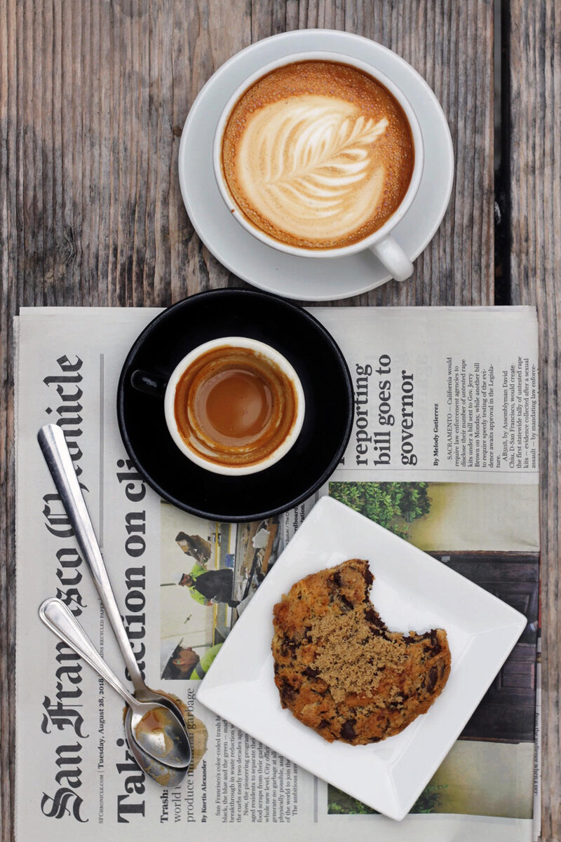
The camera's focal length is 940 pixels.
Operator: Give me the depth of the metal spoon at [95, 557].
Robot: 51.8 centimetres from the camera.
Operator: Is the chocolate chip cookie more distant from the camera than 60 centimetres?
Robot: Nope.
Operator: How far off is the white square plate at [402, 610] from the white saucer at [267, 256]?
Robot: approx 20.7 centimetres
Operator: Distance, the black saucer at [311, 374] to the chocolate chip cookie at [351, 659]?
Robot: The distance is about 15.4 centimetres.
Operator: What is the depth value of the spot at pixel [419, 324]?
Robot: The spot at pixel [419, 324] sits about 52.1 centimetres away.
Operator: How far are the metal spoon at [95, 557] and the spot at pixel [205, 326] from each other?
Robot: 14.1 centimetres
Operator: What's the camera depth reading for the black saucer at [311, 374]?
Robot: Close to 50.7 centimetres.
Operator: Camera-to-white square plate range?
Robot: Depth: 52.2 centimetres.
